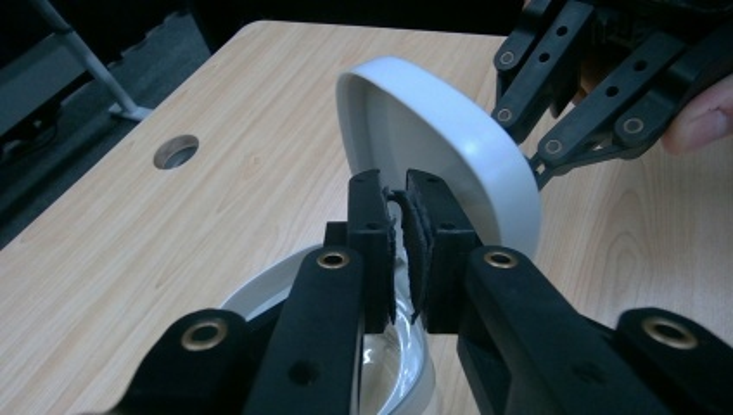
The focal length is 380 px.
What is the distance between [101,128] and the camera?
66.32 inches

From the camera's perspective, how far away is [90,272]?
0.311 metres

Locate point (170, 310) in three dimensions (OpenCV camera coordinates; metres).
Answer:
(-0.145, 0.076, 0.275)

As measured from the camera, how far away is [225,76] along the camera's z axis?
0.457 meters

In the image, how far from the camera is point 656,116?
0.377 ft

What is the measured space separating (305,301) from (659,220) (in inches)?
10.78

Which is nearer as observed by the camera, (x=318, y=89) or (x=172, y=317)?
(x=172, y=317)

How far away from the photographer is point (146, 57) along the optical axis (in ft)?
6.561

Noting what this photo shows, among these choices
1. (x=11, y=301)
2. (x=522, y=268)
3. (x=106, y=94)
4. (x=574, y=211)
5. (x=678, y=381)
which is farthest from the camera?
(x=106, y=94)

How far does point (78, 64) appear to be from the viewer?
1.532 m

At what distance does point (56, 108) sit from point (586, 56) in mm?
2231

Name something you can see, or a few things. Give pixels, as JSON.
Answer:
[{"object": "white lid", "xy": [450, 140]}, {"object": "clear container", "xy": [393, 363]}]

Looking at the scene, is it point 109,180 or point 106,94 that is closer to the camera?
point 109,180

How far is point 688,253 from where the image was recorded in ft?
0.755

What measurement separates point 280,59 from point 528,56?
0.375 m

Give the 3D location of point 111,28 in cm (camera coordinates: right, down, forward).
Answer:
(-128.5, -90.3, 187.3)

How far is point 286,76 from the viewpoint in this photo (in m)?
0.432

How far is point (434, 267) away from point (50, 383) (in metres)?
0.312
